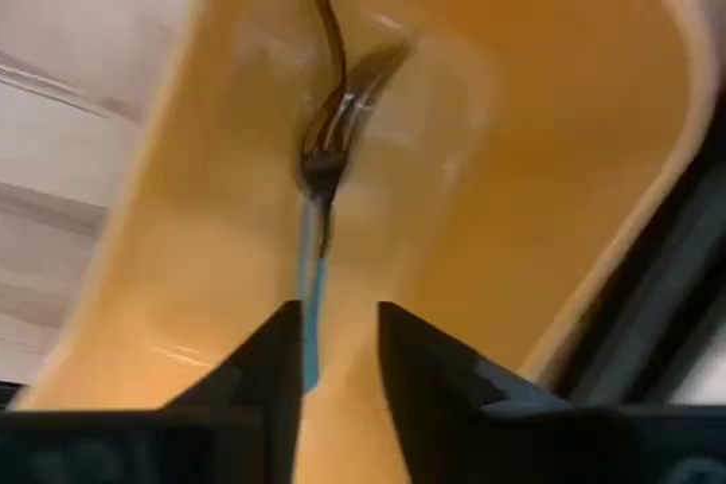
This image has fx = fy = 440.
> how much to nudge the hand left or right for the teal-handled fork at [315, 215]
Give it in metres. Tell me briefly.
Looks like 0.005 metres to the left.
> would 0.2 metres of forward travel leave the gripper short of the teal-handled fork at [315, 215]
no
